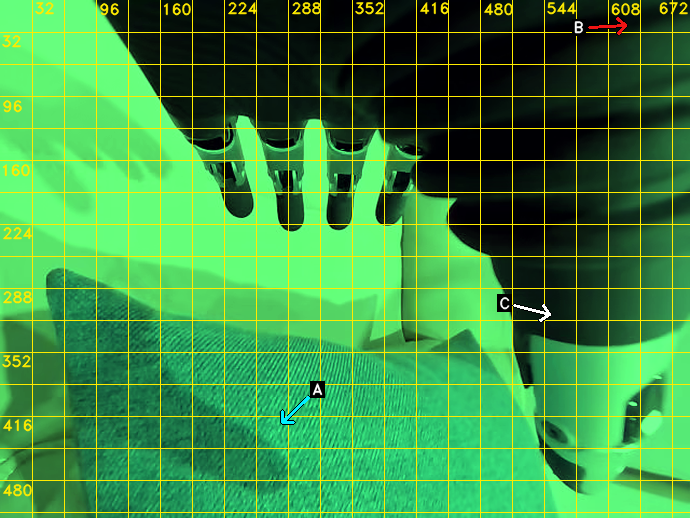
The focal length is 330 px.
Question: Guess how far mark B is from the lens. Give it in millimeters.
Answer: About 37mm.

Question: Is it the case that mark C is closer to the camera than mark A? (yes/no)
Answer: Yes.

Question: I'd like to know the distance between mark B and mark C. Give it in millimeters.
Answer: About 48mm.

